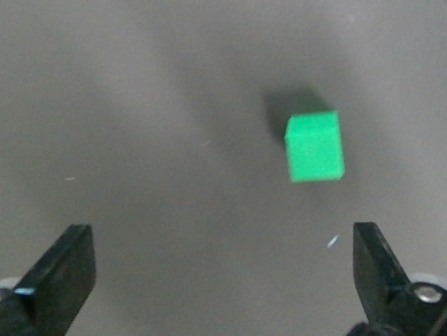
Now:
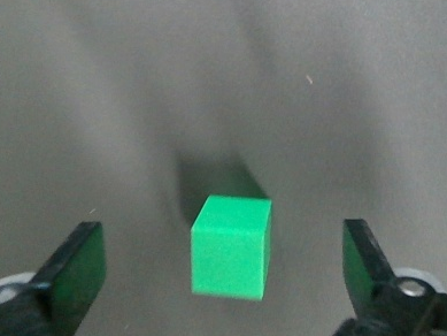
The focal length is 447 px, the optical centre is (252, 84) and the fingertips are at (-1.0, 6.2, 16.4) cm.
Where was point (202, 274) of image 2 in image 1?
[296, 167]
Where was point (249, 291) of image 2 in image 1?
[332, 172]
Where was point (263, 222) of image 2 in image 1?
[335, 125]
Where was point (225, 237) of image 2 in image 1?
[310, 138]
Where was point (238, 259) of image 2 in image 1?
[321, 152]
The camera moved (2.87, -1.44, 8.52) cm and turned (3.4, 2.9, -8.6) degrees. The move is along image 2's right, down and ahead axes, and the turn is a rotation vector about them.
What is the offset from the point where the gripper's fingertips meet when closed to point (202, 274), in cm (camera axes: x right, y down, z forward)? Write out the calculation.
In image 1: (296, 167)
Lens distortion: small
With the camera's turn undone = (296, 167) rotated by (-3.4, -2.9, 8.6) degrees = (259, 198)
Shift in y = 198 − 274 = -76 px
Pixels from centre = 198 − 84 = 114 px
Depth = (focal length × move down − pixels from centre × move ahead) ÷ shift = (447 × (-1.44) − 114 × 8.52) ÷ (-76) = (-643.68 − 971.28) ÷ (-76) = -1614.96 ÷ (-76) = 21.2 cm
Right of the camera = (x − centre x) × depth ÷ focal length = (202 − 252) × 21.2 ÷ 447 = -2.4 cm
Down from the camera = (y − centre y) × depth ÷ focal length = (274 − 84) × 21.2 ÷ 447 = 9.0 cm
From the fingertips = (right, down, depth) − fingertips = (-2.4, 9.0, 21.2) − (-1.0, 6.2, 16.4) = (-1.4, 2.8, 4.8) cm
Between the fingers? no
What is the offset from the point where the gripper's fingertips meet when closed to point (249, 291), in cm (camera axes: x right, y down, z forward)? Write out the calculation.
In image 1: (332, 172)
Lens distortion: small
With the camera's turn undone = (332, 172) rotated by (-3.4, -2.9, 8.6) degrees = (294, 209)
Shift in y = 209 − 291 = -82 px
Pixels from centre = 209 − 84 = 125 px
Depth = (focal length × move down − pixels from centre × move ahead) ÷ shift = (447 × (-1.44) − 125 × 8.52) ÷ (-82) = (-643.68 − 1065) ÷ (-82) = -1708.68 ÷ (-82) = 20.8 cm
Right of the camera = (x − centre x) × depth ÷ focal length = (249 − 252) × 20.8 ÷ 447 = -0.1 cm
Down from the camera = (y − centre y) × depth ÷ focal length = (291 − 84) × 20.8 ÷ 447 = 9.6 cm
From the fingertips = (right, down, depth) − fingertips = (-0.1, 9.6, 20.8) − (-1.0, 6.2, 16.4) = (0.9, 3.4, 4.4) cm
Between the fingers? no
